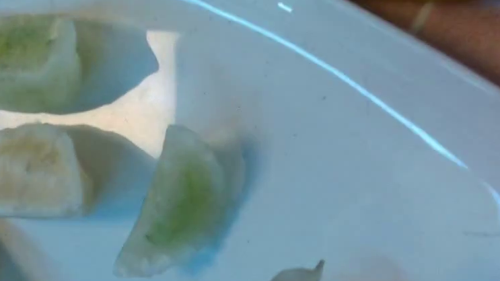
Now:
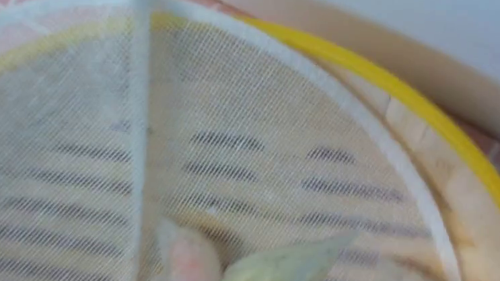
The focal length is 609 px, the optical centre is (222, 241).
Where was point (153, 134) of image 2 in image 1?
out of view
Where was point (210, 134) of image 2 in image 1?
out of view
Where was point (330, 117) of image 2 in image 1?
out of view
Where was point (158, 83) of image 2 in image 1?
out of view
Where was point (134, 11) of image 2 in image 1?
out of view
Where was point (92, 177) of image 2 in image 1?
out of view
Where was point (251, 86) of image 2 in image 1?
out of view
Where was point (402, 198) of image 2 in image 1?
out of view
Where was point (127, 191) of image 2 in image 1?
out of view
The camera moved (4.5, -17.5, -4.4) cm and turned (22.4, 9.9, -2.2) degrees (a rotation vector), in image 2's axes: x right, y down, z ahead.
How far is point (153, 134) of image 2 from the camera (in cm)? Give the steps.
Match in image 1: out of view, so can't triangulate
Depth by eye ≈ 22.4 cm
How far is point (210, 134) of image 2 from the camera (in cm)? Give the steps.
Match in image 1: out of view, so can't triangulate
Depth by eye ≈ 22.4 cm
